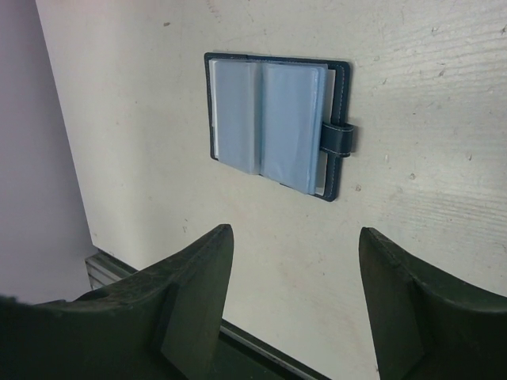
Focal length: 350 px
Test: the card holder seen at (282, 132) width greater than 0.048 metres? yes
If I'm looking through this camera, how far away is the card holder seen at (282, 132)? 277 millimetres
